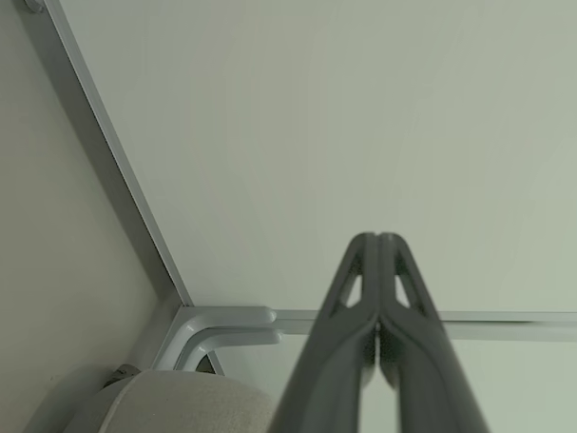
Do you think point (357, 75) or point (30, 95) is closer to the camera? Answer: point (357, 75)
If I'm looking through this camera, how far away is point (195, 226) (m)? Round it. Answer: roughly 0.81 m
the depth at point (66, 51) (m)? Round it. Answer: roughly 0.69 m
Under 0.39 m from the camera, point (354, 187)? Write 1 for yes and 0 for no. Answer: 0
